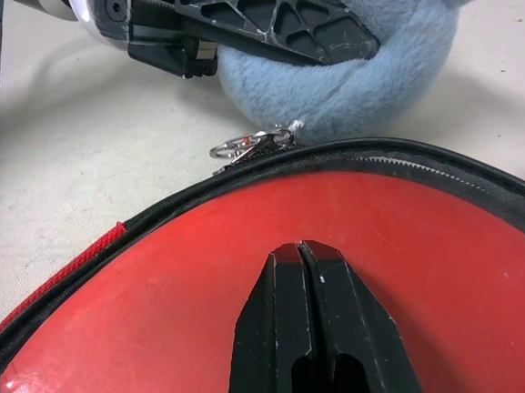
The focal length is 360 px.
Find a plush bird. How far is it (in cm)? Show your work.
Position in the image: (348, 99)
Edges: (242, 111), (455, 30)
Apparent span = √((455 − 242)² + (111 − 30)²) = 228 px
Physical span ≈ 7.7 cm
Depth = focal length × physical span / apparent span = 360 × 7.7 / 228 = 12.2 cm
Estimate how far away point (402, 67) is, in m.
0.118
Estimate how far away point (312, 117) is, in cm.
13.0
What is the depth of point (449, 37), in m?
0.114
